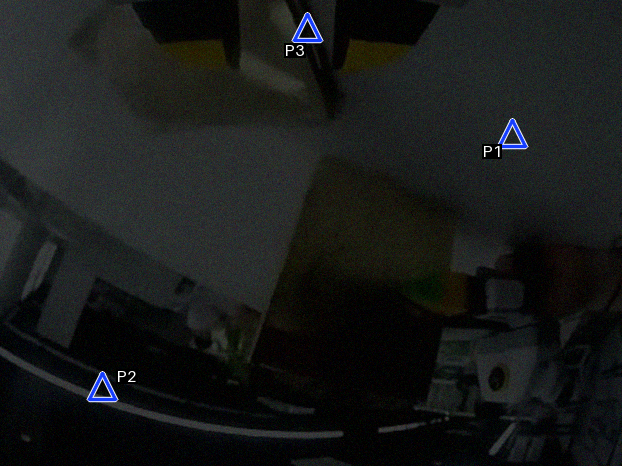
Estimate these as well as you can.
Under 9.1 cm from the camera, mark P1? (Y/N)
N
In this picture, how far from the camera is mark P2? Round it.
334 cm
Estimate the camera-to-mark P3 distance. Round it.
13 cm
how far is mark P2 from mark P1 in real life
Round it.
520 cm
